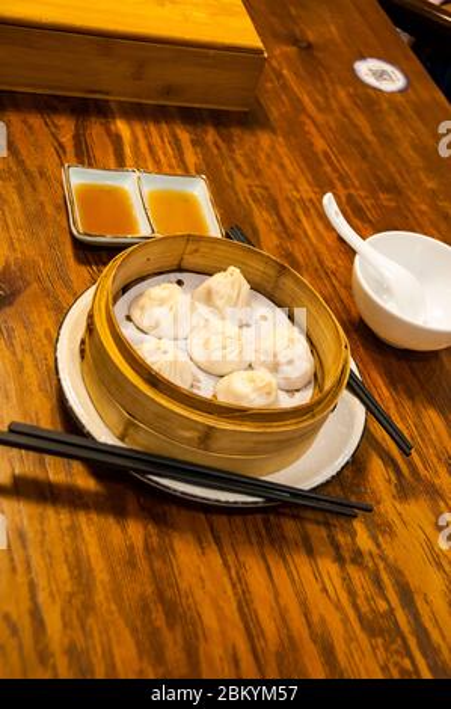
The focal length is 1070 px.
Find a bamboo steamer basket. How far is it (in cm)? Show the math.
Pixel: (193, 411)
Endpoints: (88, 320), (329, 411)
Size in pixels = √((329 − 88)² + (411 − 320)²) = 258 px
Actual size ≈ 16.4 cm
Depth = focal length × actual size / size in pixels = 1070 × 16.4 / 258 = 68.0 cm
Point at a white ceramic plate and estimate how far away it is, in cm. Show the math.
Pixel: (294, 474)
Endpoints: (59, 374), (343, 465)
Size in pixels = √((343 − 59)² + (465 − 374)²) = 298 px
Actual size ≈ 20.2 cm
Depth = focal length × actual size / size in pixels = 1070 × 20.2 / 298 = 72.5 cm
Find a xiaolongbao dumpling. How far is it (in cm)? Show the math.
Pixel: (284, 356)
Endpoints: (260, 331), (308, 382)
Size in pixels = √((308 − 260)² + (382 − 331)²) = 70 px
Actual size ≈ 4.8 cm
Depth = focal length × actual size / size in pixels = 1070 × 4.8 / 70 = 73.4 cm
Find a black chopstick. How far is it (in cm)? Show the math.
Pixel: (174, 463)
Endpoints: (8, 427), (370, 509)
Size in pixels = √((370 − 8)² + (509 − 427)²) = 371 px
Actual size ≈ 22.5 cm
Depth = focal length × actual size / size in pixels = 1070 × 22.5 / 371 = 64.9 cm
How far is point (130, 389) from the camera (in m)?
0.666
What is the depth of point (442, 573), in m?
0.728
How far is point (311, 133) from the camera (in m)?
1.042
